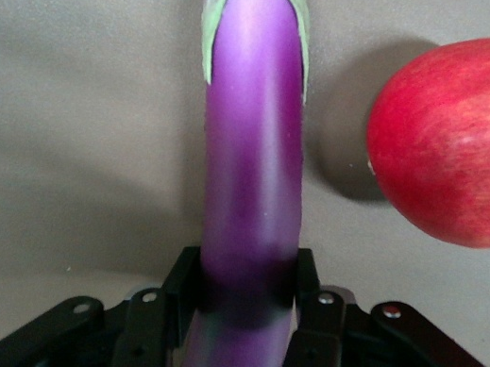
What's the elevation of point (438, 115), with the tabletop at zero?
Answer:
2.0 inches
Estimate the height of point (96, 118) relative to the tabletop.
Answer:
0.0 inches
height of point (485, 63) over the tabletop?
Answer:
1.9 inches
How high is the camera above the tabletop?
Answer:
6.1 inches
